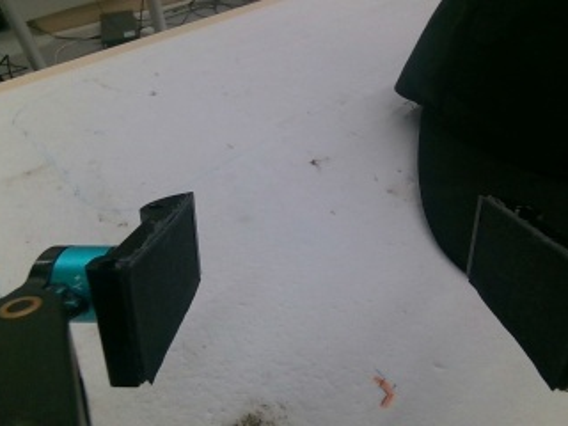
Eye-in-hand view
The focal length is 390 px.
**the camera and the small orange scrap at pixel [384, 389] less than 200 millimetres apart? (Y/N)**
Y

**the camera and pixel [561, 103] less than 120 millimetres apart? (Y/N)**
N

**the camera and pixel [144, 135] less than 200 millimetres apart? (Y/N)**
N

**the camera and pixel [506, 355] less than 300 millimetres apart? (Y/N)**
Y

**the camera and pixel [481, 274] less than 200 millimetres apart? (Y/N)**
Y

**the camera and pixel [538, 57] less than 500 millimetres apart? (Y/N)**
Y

